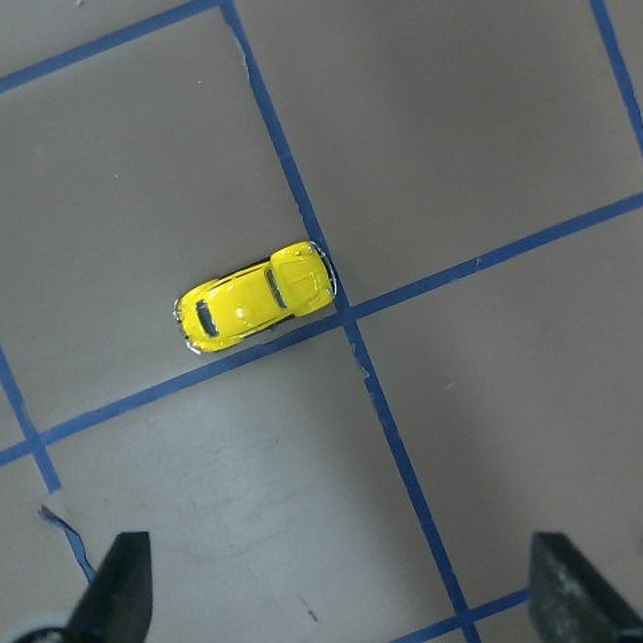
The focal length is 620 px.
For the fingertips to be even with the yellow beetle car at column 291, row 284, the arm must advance 26 centimeters.
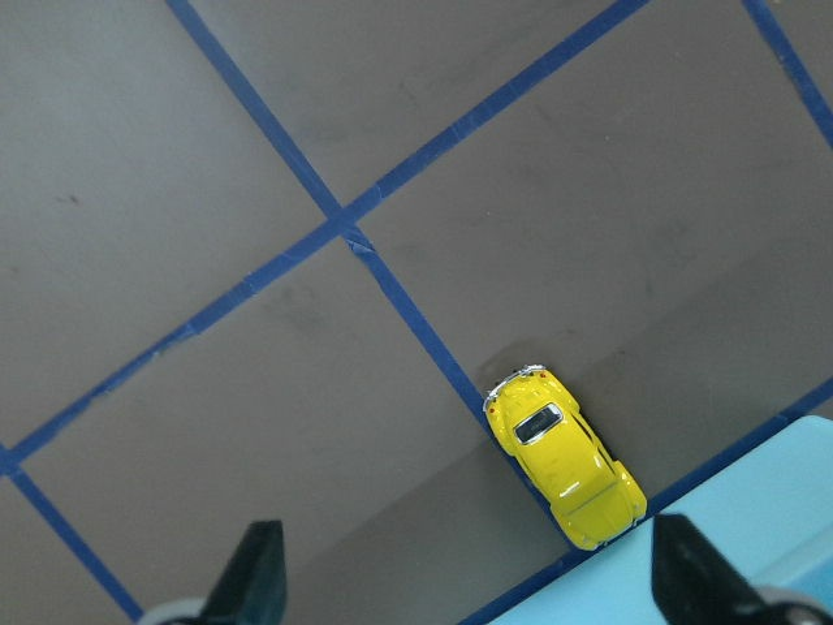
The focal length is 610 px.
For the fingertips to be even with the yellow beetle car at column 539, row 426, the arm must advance 15 centimeters.
